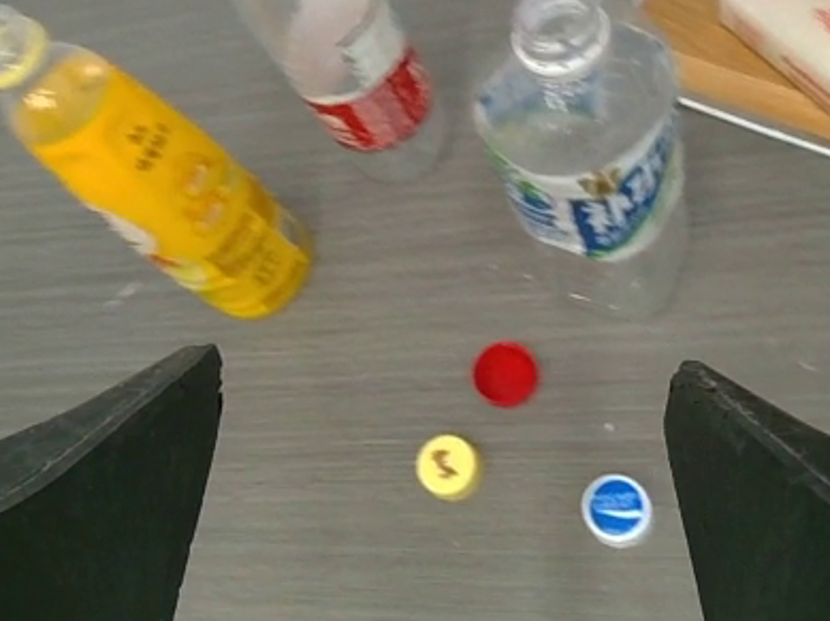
Going from the top of the image toward the bottom, which do you get to later: the labelled bottle at (x=575, y=116) or the yellow cap at (x=447, y=459)? Answer in JSON.
Answer: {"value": "the yellow cap"}
If this camera image were flipped horizontally once, which side of the yellow cap at (x=447, y=459) would the labelled bottle at (x=575, y=116) be on: left or right? Answer in JSON.
Answer: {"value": "left"}
After rotating the picture a whole turn, is the yellow cap at (x=447, y=459) on the left or right of the labelled bottle at (x=575, y=116)? Answer in JSON.
Answer: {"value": "left"}
Counting pixel rows from the top of the image, which of the yellow cap at (x=447, y=459) or the labelled bottle at (x=575, y=116) has the lower row index? Answer in JSON.
Answer: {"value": "the labelled bottle"}
If you need the longer item, which of the yellow cap at (x=447, y=459) or the labelled bottle at (x=575, y=116) should you not choose? Answer in JSON.
Answer: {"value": "the yellow cap"}
